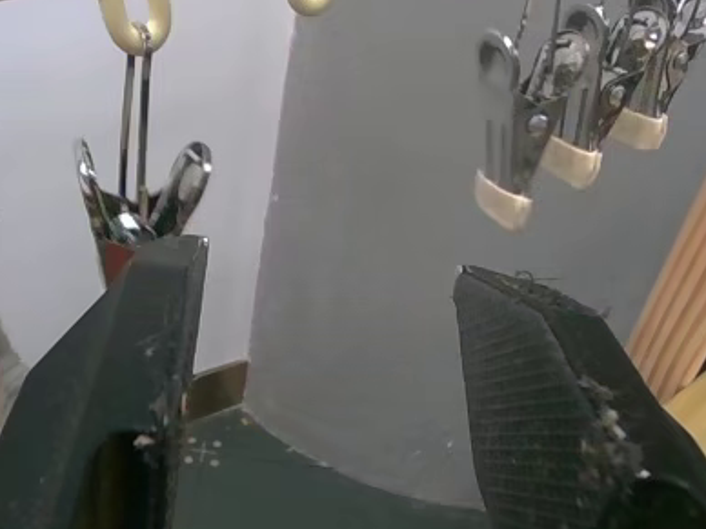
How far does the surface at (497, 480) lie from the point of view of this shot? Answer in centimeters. 8.8 centimeters
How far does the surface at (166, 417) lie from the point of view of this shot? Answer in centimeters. 6.5 centimeters
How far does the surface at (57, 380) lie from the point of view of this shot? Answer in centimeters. 6.8 centimeters
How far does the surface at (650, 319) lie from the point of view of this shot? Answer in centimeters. 49.4 centimeters
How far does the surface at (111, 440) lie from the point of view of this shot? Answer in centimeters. 6.2 centimeters
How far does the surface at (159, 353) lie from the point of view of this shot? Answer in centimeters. 7.0 centimeters
